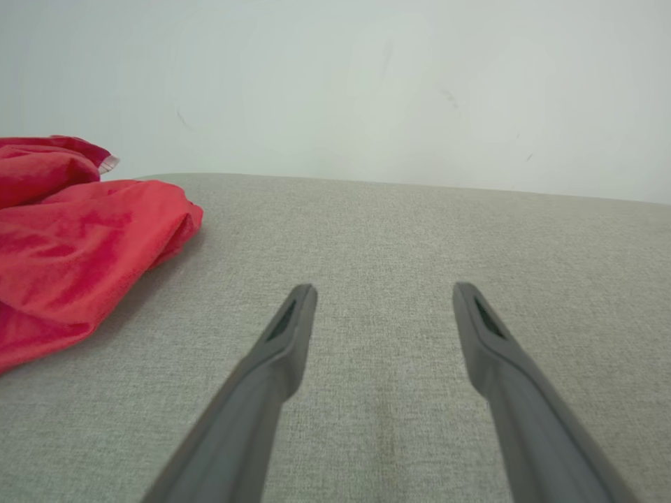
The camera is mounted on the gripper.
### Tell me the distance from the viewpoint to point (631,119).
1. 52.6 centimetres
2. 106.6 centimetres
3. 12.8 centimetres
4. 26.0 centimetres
1

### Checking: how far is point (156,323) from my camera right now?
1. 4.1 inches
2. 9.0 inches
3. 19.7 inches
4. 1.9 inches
2

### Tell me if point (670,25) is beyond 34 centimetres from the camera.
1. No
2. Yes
2

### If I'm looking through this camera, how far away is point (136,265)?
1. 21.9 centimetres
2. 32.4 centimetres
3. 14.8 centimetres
1

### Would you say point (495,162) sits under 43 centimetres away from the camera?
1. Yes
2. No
2

